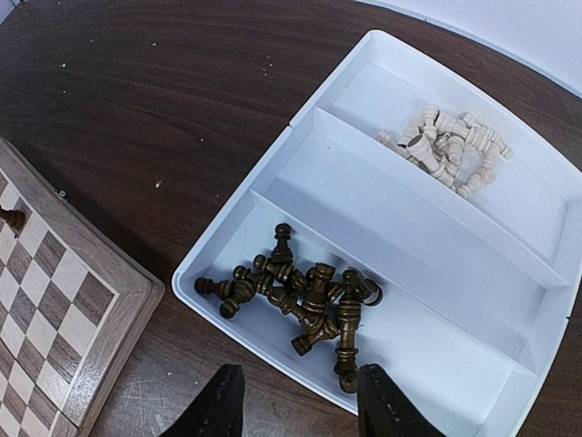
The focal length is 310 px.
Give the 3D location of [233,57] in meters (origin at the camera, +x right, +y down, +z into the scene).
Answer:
(-0.062, -0.159, 0.278)

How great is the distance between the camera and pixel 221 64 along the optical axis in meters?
0.28

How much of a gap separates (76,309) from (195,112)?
0.639ft

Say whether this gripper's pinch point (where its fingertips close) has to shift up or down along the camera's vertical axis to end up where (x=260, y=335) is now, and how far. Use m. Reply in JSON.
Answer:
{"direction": "down", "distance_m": 0.029}

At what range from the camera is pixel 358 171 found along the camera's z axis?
23.8 centimetres

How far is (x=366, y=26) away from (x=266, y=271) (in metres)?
0.28

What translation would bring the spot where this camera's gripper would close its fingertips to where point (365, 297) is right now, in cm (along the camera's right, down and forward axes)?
(4.3, -0.2, 10.0)

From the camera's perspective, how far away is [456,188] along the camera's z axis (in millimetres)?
231

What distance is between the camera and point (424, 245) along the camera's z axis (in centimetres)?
22.2

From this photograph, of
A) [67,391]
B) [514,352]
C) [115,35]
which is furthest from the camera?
[115,35]

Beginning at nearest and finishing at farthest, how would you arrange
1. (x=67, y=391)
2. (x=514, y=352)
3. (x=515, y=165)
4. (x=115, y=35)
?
(x=67, y=391) < (x=514, y=352) < (x=515, y=165) < (x=115, y=35)

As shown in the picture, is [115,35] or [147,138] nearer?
[147,138]

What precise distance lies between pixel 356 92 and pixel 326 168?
0.08 meters

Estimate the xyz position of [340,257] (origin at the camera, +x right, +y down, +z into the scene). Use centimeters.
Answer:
(3.1, 2.8, 20.7)

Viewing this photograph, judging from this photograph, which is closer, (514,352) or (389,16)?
(514,352)

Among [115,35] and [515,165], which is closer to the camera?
[515,165]

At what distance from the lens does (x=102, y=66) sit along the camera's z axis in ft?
0.92

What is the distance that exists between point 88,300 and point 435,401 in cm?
27.2

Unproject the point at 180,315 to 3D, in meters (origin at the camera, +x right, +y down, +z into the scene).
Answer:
(-0.086, 0.074, 0.212)

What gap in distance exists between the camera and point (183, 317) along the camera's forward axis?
0.21 meters

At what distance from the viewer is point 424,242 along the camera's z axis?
0.22 m

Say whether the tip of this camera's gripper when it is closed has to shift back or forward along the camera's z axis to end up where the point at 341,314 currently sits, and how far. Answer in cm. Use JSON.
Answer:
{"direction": "forward", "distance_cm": 10.4}

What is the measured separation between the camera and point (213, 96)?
0.26 metres

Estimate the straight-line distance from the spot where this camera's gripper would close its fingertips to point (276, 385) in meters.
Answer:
0.13

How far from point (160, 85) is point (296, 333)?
26.0cm

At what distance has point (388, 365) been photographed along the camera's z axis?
7.83 inches

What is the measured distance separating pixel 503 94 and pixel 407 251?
0.23 metres
